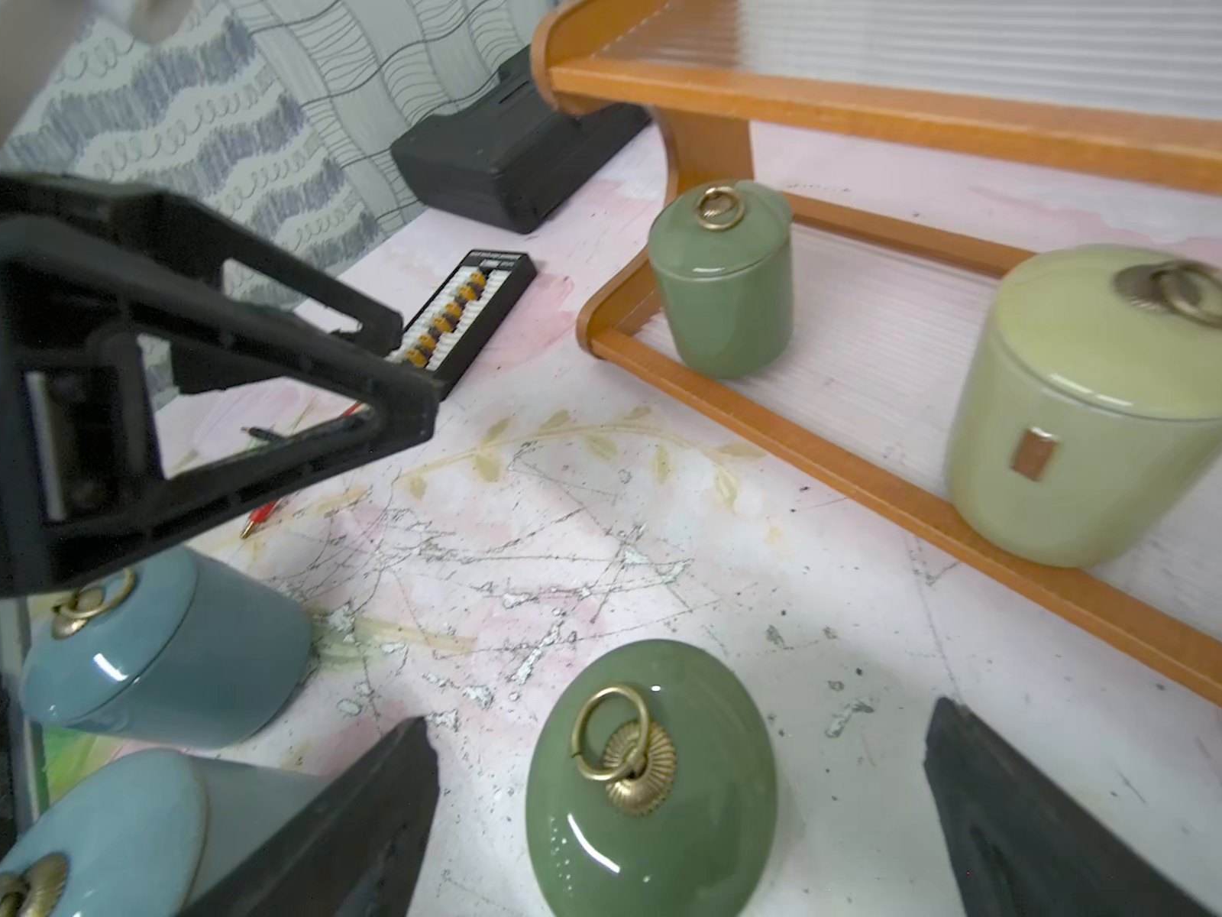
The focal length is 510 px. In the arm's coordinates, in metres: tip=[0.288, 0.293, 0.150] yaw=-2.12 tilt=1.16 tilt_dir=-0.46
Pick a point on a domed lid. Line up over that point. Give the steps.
Domed lid: at (657, 842)
Where the gripper would land: (722, 791)
Error right in the image ≈ -0.018 m
Error up in the image ≈ -0.011 m
Image right, in the arm's axes = (cos(yaw), sin(yaw)) = (cos(-2.12), sin(-2.12)) = (-0.522, -0.853)
Image up, in the arm's axes = (-sin(yaw), cos(yaw)) = (0.853, -0.522)
Move = error right × image right + error up × image up = -0.018 × (-0.522, -0.853) + (-0.011) × (0.853, -0.522) = (0.000, 0.021) m
New position = tip + move = (0.288, 0.293) + (0.000, 0.021) = (0.288, 0.314) m
Length of the move = √(0.000² + 0.021²) = 0.021 m
Lined up before moving (within 0.02 m)? 0.021 ≥ 0.02, so no
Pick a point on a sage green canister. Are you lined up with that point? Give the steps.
Sage green canister: at (722, 231)
Where the gripper would land: (722, 791)
Error right in the image ≈ 0.015 m
Error up in the image ≈ 0.207 m
Image right, in the arm's axes = (cos(yaw), sin(yaw)) = (cos(-2.12), sin(-2.12)) = (-0.522, -0.853)
Image up, in the arm's axes = (-sin(yaw), cos(yaw)) = (0.853, -0.522)
Move = error right × image right + error up × image up = 0.015 × (-0.522, -0.853) + 0.207 × (0.853, -0.522) = (0.169, -0.121) m
New position = tip + move = (0.288, 0.293) + (0.169, -0.121) = (0.457, 0.172) m
Length of the move = √(0.169² + (-0.121)²) = 0.208 m
Lined up (within 0.02 m)? 0.208 ≥ 0.02, so no
